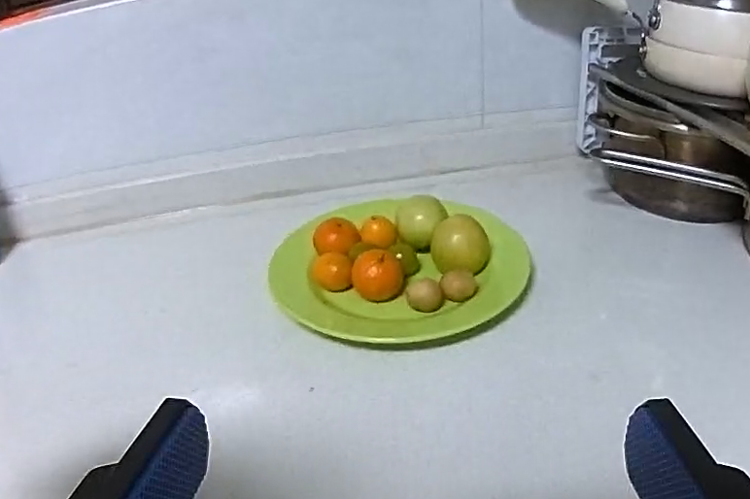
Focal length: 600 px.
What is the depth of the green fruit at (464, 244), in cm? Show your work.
Physical span ≈ 5.0 cm
Edges: (430, 244), (490, 244)
Apparent span = 490 - 430 = 60 px
Depth = focal length · physical span / apparent span = 600 · 5.0 / 60 = 50.0 cm
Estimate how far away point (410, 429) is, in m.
0.369
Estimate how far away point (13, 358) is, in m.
0.427
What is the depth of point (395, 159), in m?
0.699
